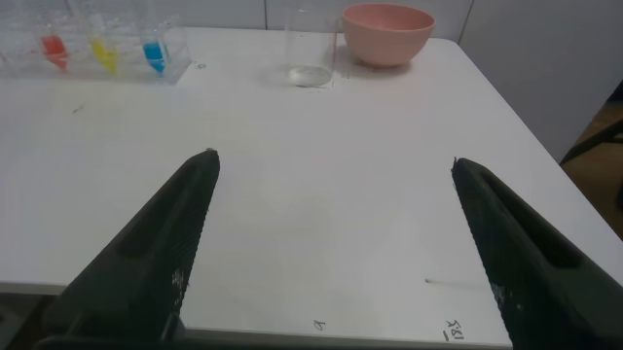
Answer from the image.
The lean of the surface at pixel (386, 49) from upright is 20°.
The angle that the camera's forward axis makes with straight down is 48°.
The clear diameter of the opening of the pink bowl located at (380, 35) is 13.9 cm.
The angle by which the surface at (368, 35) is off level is 73°.
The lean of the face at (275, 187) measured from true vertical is 90°.
